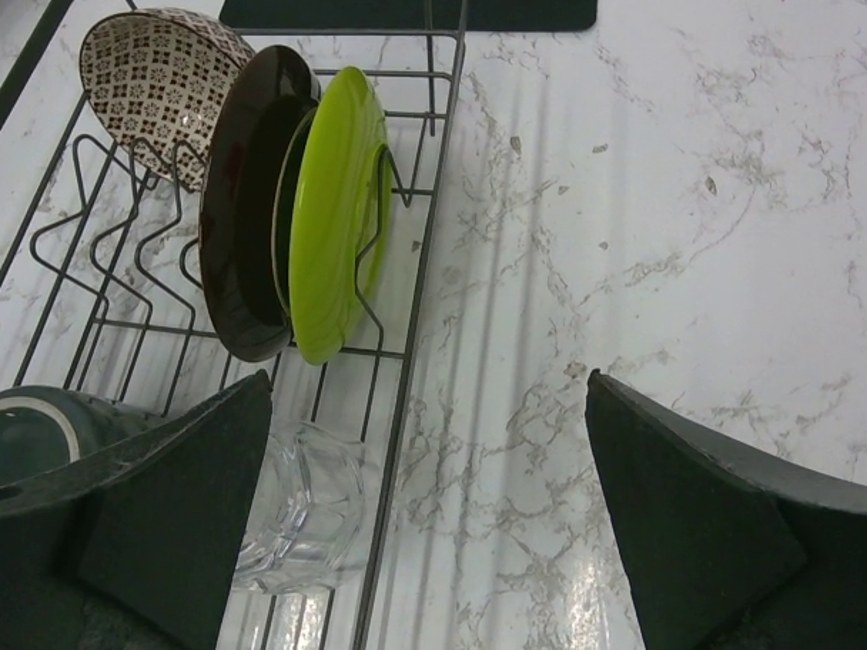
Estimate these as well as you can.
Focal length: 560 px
[request] Gripper needs to go left or right to reach the green plate seen at (340,198)?
[reply] Left
[request] which way to nudge the arm for the rack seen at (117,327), left or right
[reply] Left
[request] I want to know how far the rack is from the camera. Measure in millimetres. Roughly is fine.
[reply] 374 mm
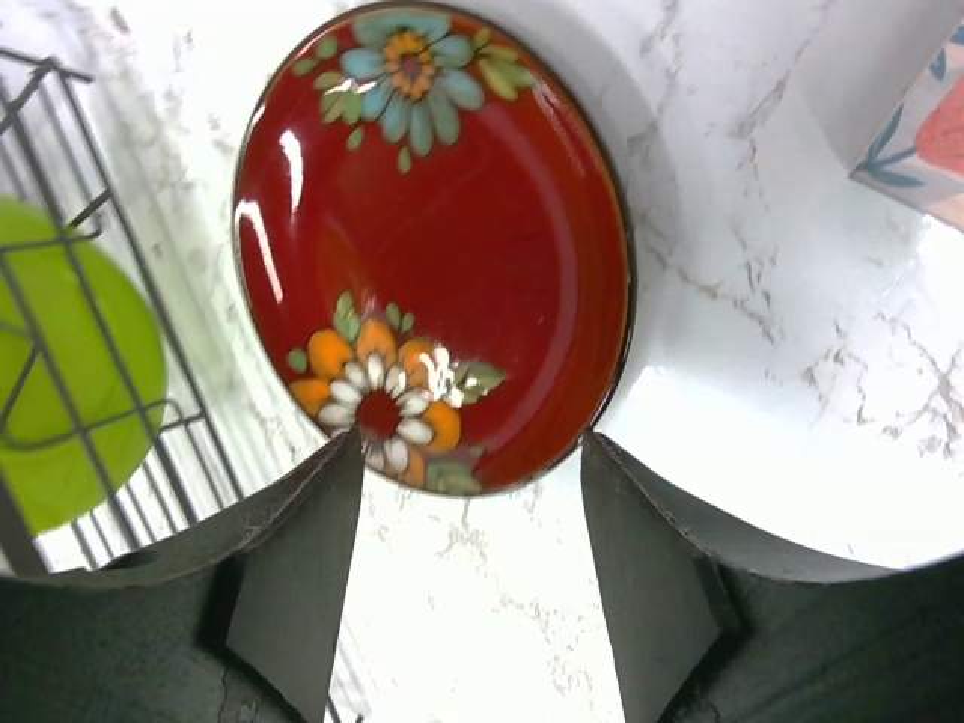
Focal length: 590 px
[request] Gripper needs to go left or right to reach the red plate seen at (433,249)?
[reply] Left
[request] which way to nudge the arm for the lime-green plate seen at (51,478), left or right
[reply] Left
[request] I want to know how far the lime-green plate seen at (51,478) is from the camera. Measure in millimetres. Roughly is fine.
[reply] 235 mm
